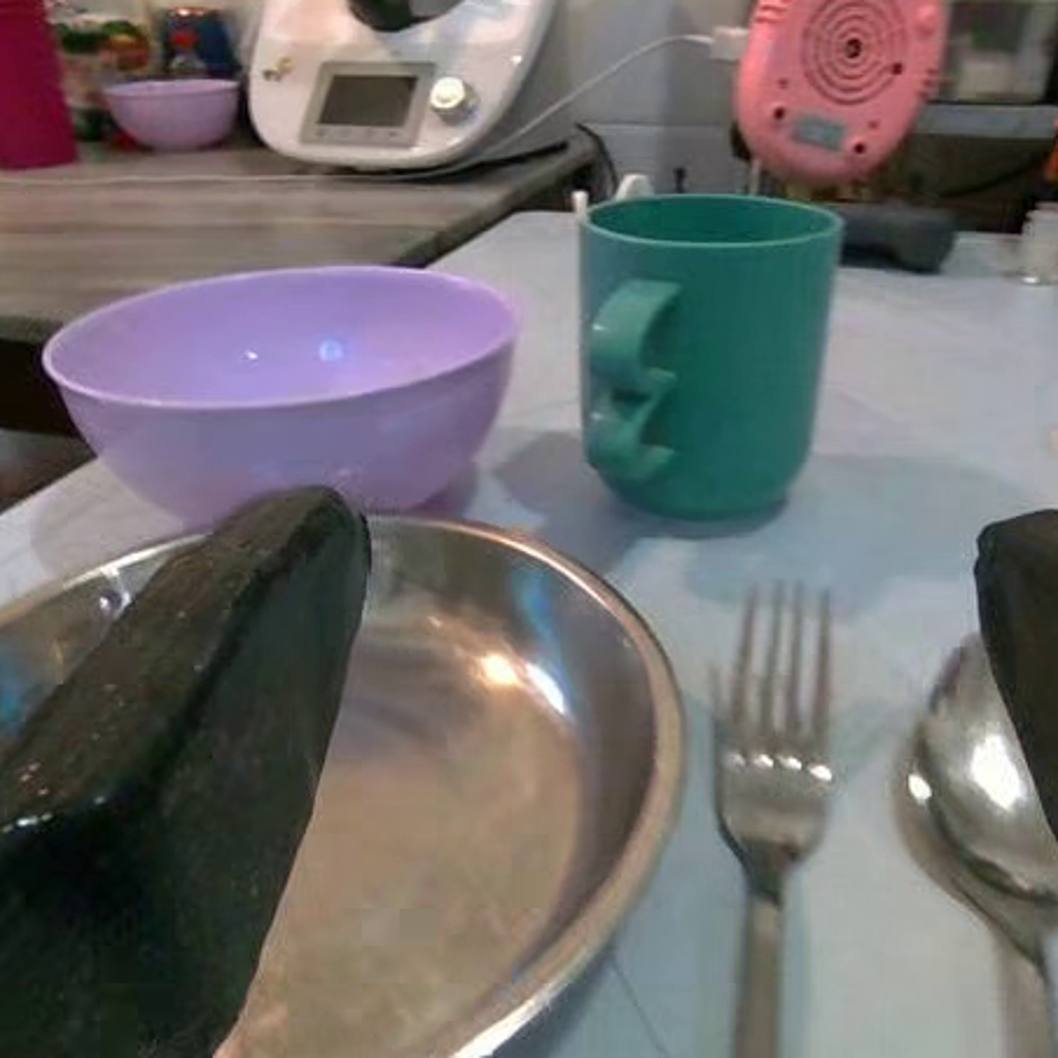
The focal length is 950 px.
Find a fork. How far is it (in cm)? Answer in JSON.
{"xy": [776, 778], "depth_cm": 20.0}
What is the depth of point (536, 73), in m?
0.90
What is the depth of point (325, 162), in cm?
83.4
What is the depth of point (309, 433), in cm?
24.2
